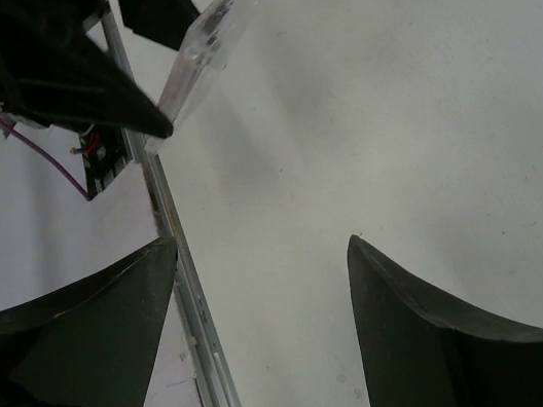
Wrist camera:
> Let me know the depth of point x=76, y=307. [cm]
Depth: 8.3 centimeters.
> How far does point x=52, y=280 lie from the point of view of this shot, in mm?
It's roughly 603 millimeters from the lens.
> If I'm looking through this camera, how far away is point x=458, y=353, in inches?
Depth: 2.4 inches.
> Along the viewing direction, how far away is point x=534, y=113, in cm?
Its depth is about 24.3 centimeters.
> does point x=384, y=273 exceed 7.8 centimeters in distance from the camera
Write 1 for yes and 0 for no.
1
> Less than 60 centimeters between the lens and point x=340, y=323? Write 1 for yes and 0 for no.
1
